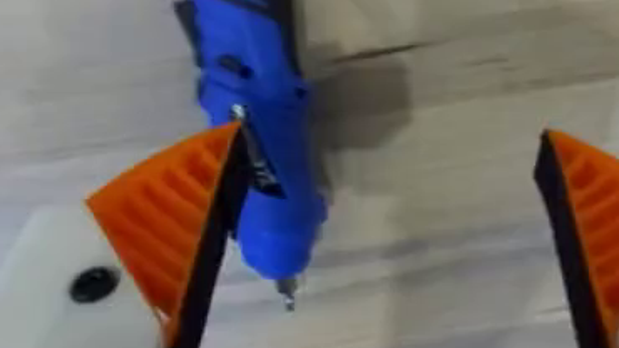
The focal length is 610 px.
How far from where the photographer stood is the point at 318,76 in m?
0.340

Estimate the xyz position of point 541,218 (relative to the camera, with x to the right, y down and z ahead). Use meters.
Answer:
(0.137, 0.027, 0.352)

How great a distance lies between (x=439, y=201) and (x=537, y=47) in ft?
0.345

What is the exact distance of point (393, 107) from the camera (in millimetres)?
342

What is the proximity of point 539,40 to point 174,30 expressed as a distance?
20.3 centimetres

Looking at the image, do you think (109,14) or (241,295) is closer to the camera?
(109,14)

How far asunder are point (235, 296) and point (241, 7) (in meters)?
0.168

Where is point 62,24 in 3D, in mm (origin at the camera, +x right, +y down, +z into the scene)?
(-131, -81, 340)

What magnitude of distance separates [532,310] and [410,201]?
4.03 inches

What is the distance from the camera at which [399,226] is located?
35.6 centimetres

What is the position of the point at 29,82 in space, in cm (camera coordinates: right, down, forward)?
(-15.0, -5.0, 34.8)

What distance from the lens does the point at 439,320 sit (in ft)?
1.207

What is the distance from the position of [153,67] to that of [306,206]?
11.6 cm

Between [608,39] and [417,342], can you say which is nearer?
[608,39]

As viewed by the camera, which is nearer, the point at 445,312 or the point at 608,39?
the point at 608,39

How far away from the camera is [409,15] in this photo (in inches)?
13.03

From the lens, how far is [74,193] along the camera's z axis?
0.360 m

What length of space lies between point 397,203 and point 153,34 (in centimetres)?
16.5

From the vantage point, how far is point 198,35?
310 millimetres

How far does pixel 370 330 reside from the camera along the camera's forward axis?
14.60 inches

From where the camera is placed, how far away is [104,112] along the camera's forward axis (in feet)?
1.146
